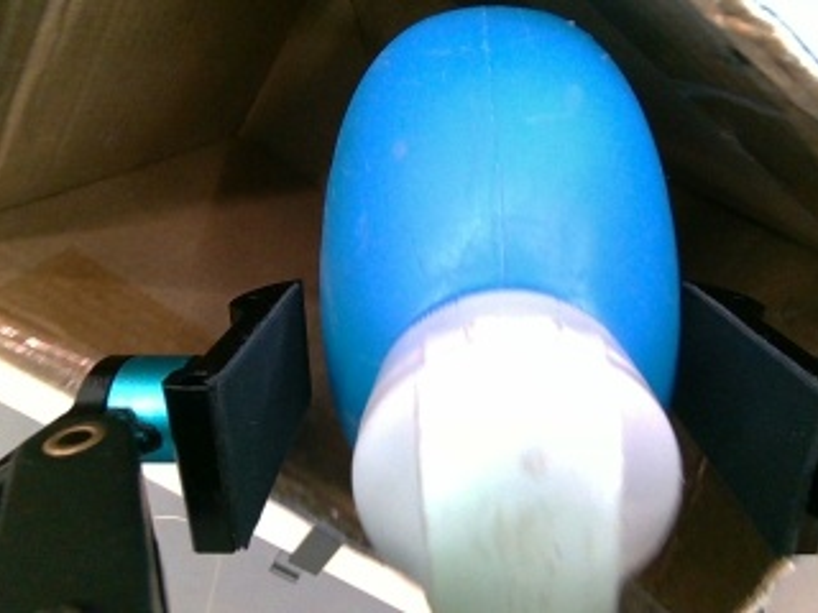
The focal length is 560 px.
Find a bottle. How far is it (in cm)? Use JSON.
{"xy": [486, 220], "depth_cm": 7.1}
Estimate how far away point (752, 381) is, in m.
0.077
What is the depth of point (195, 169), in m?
0.171
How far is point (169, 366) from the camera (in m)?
0.073
